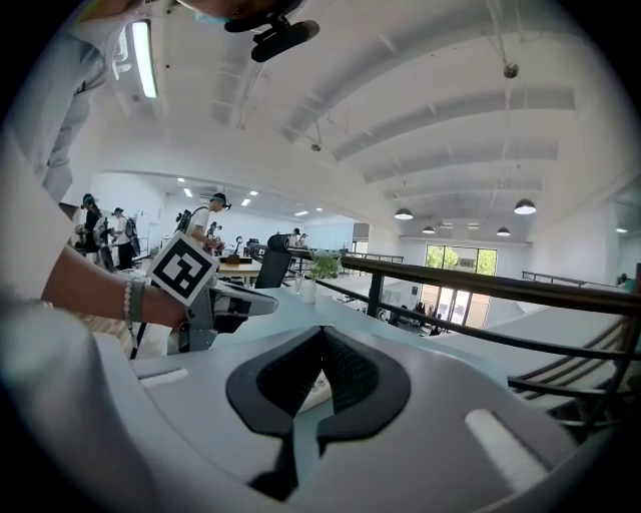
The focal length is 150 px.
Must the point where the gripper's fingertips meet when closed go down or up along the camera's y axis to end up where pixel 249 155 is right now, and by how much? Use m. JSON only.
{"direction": "up", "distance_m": 2.225}

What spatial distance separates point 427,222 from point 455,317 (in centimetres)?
414.9

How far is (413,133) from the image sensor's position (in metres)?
2.524

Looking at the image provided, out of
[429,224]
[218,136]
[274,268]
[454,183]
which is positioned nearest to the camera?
[274,268]

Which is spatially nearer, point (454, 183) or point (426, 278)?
point (426, 278)

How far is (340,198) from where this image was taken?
4.479m

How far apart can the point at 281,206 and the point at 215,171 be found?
295.0 centimetres

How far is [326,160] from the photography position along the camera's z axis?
3915mm

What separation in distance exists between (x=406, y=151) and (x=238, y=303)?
4.598 metres

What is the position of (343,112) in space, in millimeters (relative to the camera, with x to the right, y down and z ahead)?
(400, -2756, 2350)

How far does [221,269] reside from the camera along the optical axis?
4.520 ft

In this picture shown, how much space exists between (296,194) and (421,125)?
3.226 metres

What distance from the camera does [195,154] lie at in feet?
7.323

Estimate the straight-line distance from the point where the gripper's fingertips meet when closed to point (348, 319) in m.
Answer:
0.602

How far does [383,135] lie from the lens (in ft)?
9.257

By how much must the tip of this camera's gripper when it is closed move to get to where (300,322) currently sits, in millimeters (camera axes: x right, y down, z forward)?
(-80, 229, 460)

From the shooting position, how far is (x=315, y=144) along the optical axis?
241.7 centimetres

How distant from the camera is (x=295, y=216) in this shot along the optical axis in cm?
588.7

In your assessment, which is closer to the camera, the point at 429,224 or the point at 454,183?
the point at 454,183

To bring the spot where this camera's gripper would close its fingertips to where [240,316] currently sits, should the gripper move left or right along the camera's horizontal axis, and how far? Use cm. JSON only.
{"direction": "left", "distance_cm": 11.0}

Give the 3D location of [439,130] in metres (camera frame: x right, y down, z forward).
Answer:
(2.441, -2.540, 2.169)

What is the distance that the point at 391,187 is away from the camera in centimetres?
491.7

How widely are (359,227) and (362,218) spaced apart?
627mm

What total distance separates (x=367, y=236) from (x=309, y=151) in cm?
356.8

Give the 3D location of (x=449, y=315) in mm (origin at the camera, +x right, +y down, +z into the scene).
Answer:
(5336, 2684, 4994)

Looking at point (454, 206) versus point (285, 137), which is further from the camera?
point (454, 206)

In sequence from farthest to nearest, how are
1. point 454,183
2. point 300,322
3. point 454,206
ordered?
point 454,206 → point 454,183 → point 300,322
